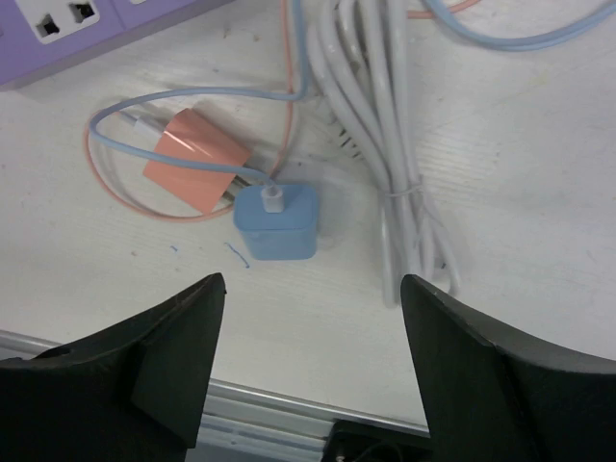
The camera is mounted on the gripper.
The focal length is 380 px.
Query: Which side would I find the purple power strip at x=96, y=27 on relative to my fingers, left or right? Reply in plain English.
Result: Measured against the claw, the purple power strip at x=96, y=27 lies left.
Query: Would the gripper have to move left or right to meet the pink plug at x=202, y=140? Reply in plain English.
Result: With respect to the fingers, the pink plug at x=202, y=140 is located on the left.
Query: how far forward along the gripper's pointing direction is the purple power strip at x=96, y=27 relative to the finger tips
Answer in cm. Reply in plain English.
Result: Moving straight along its axis, the tool tip reaches the level of the purple power strip at x=96, y=27 after 9.2 cm.
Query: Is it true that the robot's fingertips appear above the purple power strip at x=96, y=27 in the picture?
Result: No.
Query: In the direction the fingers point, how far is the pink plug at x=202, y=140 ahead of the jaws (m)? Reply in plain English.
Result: In the gripper's forward direction, the gap from the tips to the pink plug at x=202, y=140 measures 0.080 m.
